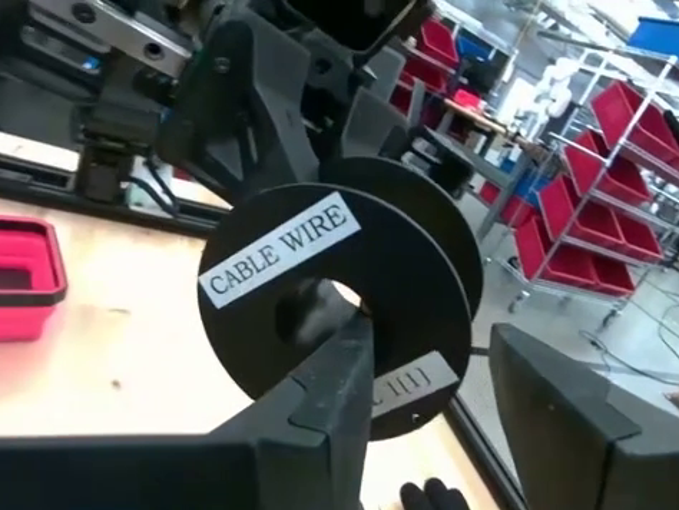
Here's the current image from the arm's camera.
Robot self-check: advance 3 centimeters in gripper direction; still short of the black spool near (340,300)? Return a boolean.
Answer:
False
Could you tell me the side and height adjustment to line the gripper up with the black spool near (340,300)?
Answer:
That's 2.4 centimeters left and 0.2 centimeters up.
